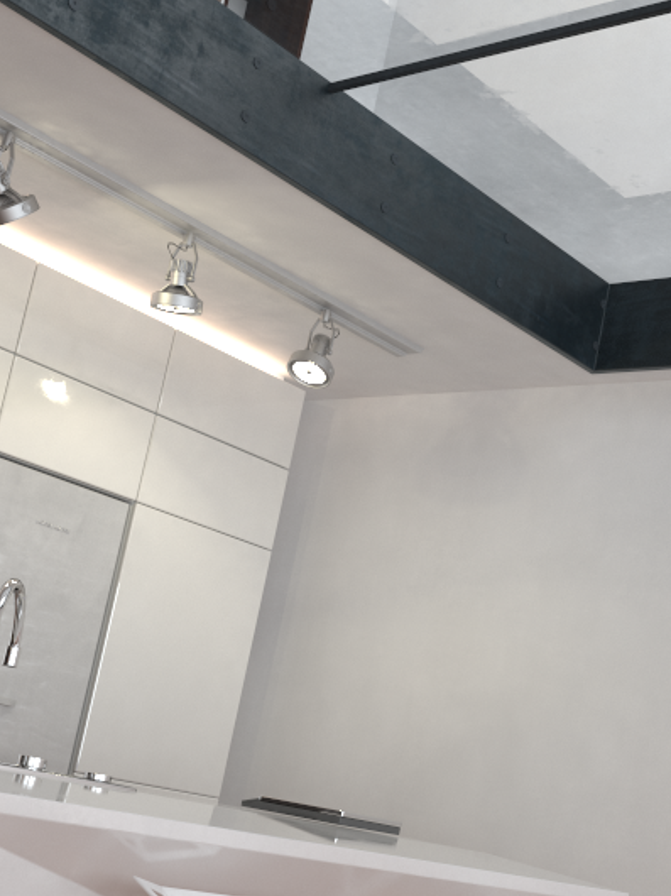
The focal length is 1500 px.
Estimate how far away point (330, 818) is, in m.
4.009
